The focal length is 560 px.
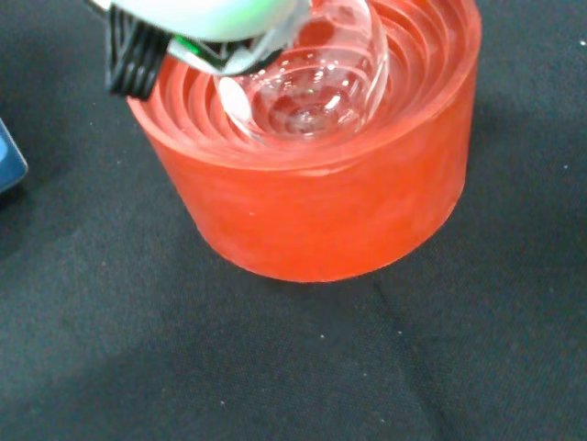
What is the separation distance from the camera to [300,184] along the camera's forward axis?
128 mm

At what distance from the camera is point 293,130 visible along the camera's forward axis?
0.154 m

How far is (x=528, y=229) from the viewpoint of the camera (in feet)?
0.527

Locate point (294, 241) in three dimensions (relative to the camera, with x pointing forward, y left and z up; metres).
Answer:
(0.146, 0.000, -0.005)

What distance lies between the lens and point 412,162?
0.439 ft

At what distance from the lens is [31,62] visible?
0.848 ft

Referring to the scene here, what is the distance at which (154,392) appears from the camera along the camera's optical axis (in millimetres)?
150

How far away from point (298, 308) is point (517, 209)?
0.231 ft

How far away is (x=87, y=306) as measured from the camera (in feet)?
0.561

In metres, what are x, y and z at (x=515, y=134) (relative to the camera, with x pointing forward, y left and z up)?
(0.183, -0.071, 0.028)

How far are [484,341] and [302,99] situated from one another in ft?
0.260

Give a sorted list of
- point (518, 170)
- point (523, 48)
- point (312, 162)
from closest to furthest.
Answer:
point (312, 162), point (518, 170), point (523, 48)

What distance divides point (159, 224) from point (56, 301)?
3.9 centimetres

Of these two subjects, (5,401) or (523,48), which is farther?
(523,48)

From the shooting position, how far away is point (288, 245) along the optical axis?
0.486 feet

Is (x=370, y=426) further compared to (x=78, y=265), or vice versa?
(x=78, y=265)

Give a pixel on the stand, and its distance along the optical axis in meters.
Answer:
[321, 210], 0.136 meters

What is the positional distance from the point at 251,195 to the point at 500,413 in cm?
7.8
